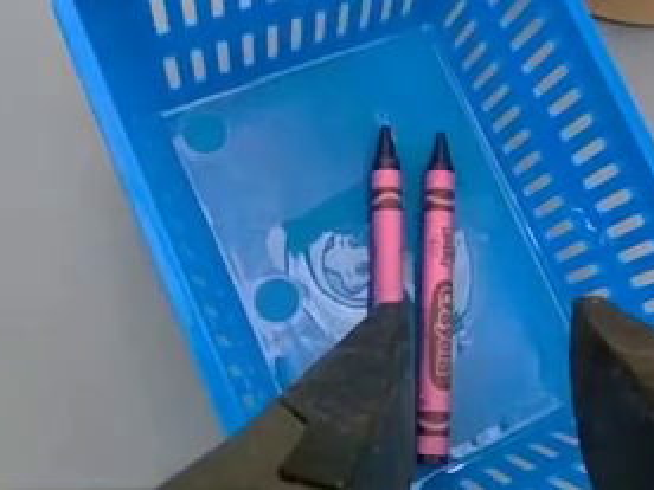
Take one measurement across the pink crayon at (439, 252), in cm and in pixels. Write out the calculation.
Real size ~ 8.9 cm
Edges: (432, 463), (443, 136)
Size in pixels = sqrt((443 - 432)**2 + (463 - 136)**2) = 327 px
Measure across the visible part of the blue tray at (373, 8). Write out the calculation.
Real size ~ 11.2 cm
Edges: (190, 333), (634, 108)
Size in pixels = sqrt((634 - 190)**2 + (333 - 108)**2) = 498 px
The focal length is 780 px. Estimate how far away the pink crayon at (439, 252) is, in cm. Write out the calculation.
Depth = focal length * real size / size in pixels = 780 * 8.9 / 327 = 21.2 cm
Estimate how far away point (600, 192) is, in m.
0.198
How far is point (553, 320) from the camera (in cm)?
22.3
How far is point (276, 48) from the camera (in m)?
0.212
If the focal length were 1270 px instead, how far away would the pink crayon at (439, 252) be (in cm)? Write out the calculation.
Depth = focal length * real size / size in pixels = 1270 * 8.9 / 327 = 34.6 cm
